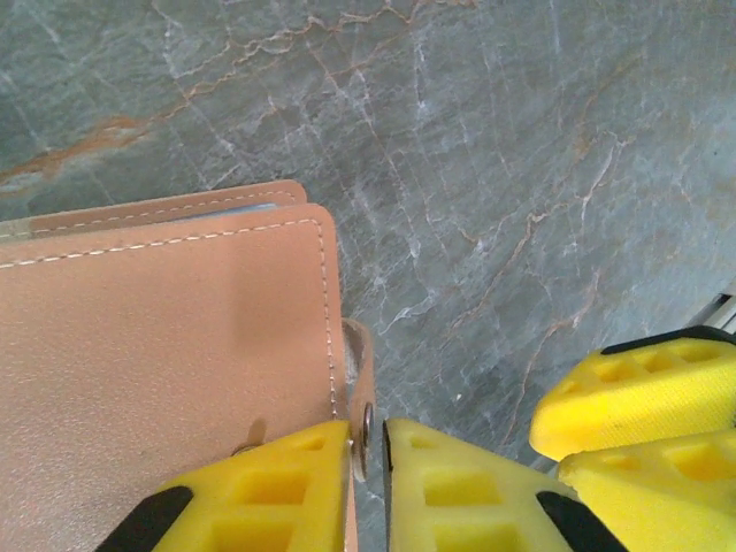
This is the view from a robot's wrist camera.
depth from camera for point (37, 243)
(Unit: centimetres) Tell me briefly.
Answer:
Around 6.9 centimeters.
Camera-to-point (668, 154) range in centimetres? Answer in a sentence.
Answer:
It's roughly 27.4 centimeters from the lens.
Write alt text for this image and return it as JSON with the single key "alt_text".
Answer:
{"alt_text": "Yellow gripper fingers over the strap of a tan stitched case on a veined, stone-patterned surface."}
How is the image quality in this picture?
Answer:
Slightly soft and grainy, but clear enough
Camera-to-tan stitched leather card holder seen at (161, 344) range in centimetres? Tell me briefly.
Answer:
Approximately 8.1 centimeters.
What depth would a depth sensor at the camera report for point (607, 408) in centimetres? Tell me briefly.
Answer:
Looks like 13.1 centimeters.
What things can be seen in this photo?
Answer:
A tan stitched leather-look item with a snap strap, yellow gripper fingers, and a grey-green stone-patterned surface with white and rust-coloured veins.
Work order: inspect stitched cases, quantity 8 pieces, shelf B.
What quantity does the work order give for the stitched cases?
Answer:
The work order gives a quantity of 8 pieces.
